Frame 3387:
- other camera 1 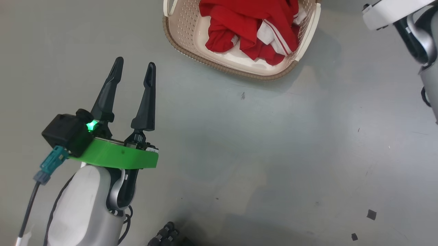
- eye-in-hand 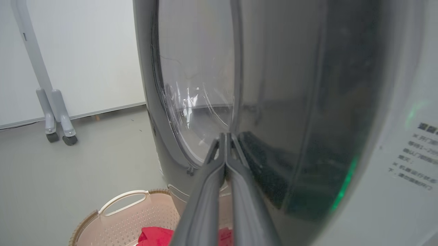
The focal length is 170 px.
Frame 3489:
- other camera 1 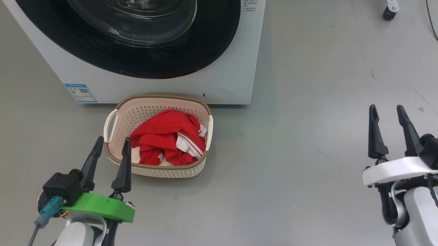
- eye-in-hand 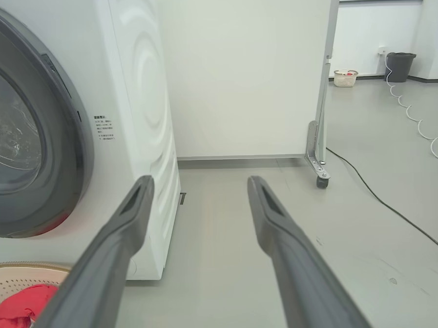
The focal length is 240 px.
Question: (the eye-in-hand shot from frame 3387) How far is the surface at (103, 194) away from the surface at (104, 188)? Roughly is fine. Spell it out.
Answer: one inch

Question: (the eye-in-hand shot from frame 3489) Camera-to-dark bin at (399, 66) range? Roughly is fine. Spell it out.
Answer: one hundred eleven inches

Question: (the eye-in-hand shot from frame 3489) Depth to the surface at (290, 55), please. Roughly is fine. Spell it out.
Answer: thirty-seven inches

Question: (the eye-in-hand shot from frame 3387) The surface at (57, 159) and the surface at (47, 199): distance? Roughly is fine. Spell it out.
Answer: nine inches

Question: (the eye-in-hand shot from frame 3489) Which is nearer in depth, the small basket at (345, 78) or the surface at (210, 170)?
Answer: the surface at (210, 170)

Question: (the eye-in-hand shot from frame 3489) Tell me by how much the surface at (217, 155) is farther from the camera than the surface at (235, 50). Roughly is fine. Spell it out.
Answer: eight inches

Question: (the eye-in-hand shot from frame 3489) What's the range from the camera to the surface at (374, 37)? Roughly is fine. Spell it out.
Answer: one hundred thirteen inches

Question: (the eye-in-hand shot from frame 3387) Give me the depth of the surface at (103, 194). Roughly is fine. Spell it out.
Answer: twenty-two inches

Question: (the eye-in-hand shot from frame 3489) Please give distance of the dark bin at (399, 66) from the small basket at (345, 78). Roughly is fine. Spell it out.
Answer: twenty-five inches

